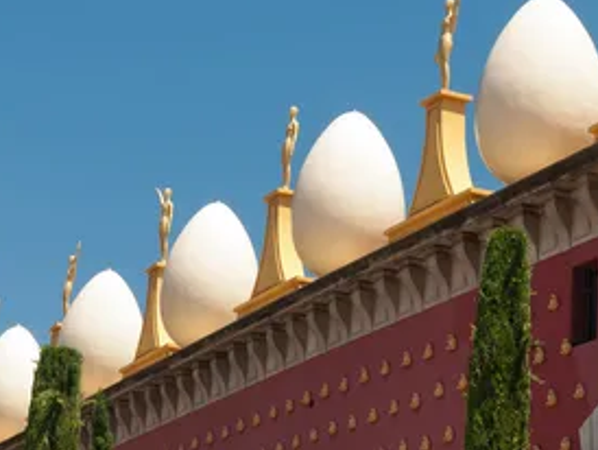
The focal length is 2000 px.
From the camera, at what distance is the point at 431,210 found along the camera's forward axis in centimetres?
2087

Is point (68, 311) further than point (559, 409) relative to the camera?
Yes

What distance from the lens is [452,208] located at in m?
20.7

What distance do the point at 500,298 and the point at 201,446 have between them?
9.85 meters

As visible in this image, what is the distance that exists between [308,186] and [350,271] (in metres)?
1.98

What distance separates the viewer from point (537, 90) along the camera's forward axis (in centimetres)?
1931

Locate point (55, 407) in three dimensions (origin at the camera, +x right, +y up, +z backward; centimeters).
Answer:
(-262, -196, -2145)

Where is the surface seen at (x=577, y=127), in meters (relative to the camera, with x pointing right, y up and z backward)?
(2.68, 0.94, -19.28)

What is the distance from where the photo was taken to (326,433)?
2167cm

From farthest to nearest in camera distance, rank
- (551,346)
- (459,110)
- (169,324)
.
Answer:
(169,324) > (459,110) > (551,346)

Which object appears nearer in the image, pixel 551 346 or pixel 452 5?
pixel 551 346

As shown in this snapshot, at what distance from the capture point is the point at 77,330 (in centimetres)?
2998

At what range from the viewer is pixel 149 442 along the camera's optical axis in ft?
85.8

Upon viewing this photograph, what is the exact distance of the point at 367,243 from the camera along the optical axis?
2244cm

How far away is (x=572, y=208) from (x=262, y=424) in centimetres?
636

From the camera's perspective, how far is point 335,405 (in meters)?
21.6

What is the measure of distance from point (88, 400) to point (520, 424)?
45.9ft

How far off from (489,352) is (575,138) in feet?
15.0

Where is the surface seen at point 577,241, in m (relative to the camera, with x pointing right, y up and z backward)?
(2.51, -0.15, -18.02)

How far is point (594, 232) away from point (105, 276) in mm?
14080

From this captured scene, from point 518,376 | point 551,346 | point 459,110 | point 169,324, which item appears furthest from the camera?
point 169,324

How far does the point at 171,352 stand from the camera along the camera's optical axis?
26.5 metres

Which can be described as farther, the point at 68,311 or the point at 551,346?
the point at 68,311
